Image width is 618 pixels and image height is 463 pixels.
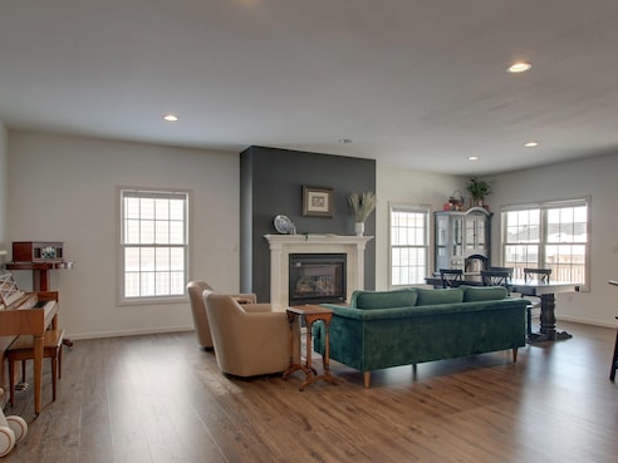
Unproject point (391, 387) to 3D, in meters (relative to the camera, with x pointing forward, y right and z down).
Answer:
(4.17, 0.74, 1.40)

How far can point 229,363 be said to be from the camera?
14.7 ft

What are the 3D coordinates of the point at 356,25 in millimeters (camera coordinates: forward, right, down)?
(3090, 316, -1367)

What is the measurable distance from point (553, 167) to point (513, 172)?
86 cm

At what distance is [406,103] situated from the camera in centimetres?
475

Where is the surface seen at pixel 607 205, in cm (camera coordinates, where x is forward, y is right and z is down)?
(711, 468, -41)

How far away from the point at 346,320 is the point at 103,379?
237cm

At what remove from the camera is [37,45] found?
3541mm

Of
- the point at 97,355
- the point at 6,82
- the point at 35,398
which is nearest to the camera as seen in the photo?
the point at 35,398

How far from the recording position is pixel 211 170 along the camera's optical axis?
7.22m

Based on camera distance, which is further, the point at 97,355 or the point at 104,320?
the point at 104,320

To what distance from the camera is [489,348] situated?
4757mm

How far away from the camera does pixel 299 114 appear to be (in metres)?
5.21

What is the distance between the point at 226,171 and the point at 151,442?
482cm

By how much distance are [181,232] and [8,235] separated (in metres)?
2.13

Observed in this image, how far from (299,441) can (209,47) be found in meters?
2.84

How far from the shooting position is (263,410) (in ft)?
11.9

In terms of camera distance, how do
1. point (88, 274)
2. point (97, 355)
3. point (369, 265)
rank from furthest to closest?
point (369, 265)
point (88, 274)
point (97, 355)

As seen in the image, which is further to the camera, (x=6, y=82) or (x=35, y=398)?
(x=6, y=82)

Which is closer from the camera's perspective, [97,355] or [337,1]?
[337,1]

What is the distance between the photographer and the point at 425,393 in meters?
3.98

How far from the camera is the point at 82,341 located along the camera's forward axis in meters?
6.25

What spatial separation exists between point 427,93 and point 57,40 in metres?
3.10
